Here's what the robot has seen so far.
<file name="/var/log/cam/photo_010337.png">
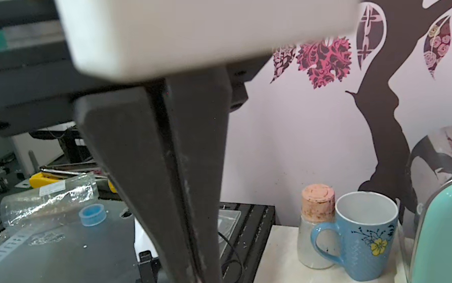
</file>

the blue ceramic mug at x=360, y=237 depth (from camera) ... 43.2 centimeters
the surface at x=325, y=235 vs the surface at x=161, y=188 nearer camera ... The surface at x=161, y=188
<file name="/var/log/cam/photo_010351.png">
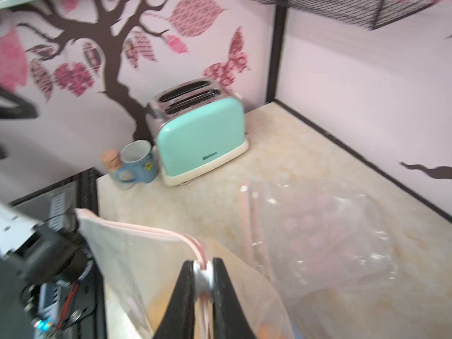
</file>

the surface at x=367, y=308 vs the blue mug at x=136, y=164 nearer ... The surface at x=367, y=308
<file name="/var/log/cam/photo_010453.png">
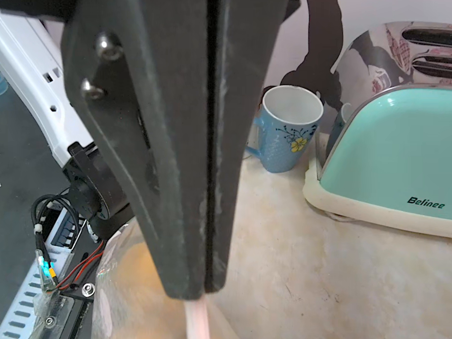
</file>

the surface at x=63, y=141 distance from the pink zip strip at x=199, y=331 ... 26.8 centimeters
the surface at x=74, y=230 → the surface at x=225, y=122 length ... 39.0 centimeters
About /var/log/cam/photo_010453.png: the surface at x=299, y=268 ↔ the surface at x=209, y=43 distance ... 38.0 centimeters
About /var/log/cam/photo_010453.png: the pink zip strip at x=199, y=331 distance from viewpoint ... 8.5 centimeters
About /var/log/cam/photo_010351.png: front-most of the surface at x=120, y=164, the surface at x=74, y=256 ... The surface at x=74, y=256
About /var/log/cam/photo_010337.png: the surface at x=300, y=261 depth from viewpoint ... 52.4 centimeters
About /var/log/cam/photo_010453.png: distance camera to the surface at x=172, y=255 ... 8.3 centimeters
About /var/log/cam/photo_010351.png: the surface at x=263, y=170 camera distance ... 56.0 centimeters
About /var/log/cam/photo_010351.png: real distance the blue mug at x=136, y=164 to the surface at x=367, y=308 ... 54.1 centimeters
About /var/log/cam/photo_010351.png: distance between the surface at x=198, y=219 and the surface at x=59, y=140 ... 47.1 centimeters
